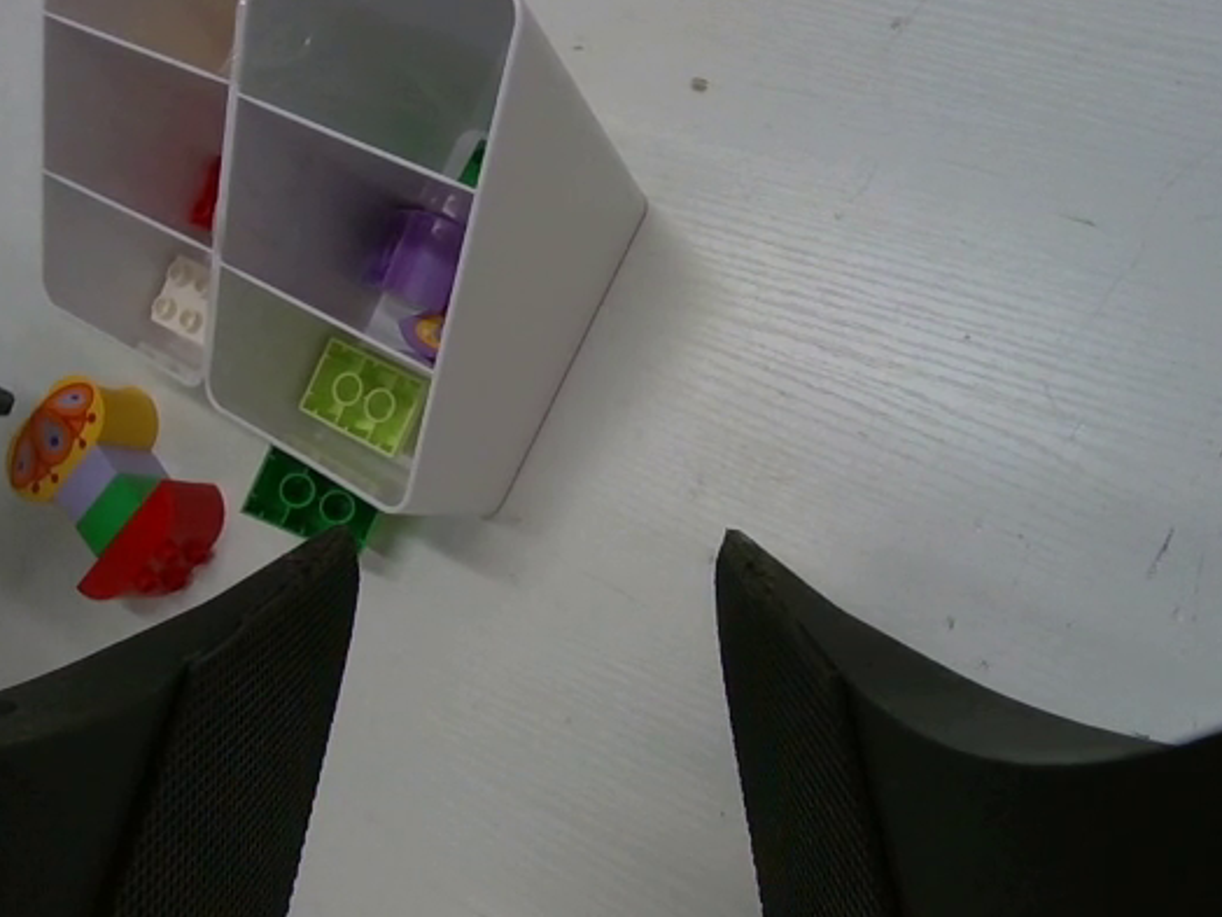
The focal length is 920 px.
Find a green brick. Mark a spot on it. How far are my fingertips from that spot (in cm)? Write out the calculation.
Where the fingertips would meet: at (533, 551), depth ≈ 14.9 cm
Green brick: at (295, 495), depth ≈ 34.8 cm
Forward = object depth - fingertip depth = 34.8 - 14.9 = 19.9 cm
Right of the fingertips ≈ -9.9 cm
Down from the fingertips ≈ 0.1 cm
Straight-line distance = √(forward² + right² + down²) = √(19.9² + (-9.9)² + 0.1²) = 22.2 cm
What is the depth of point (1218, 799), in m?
0.040
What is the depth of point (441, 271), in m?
0.324
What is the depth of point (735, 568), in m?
0.130
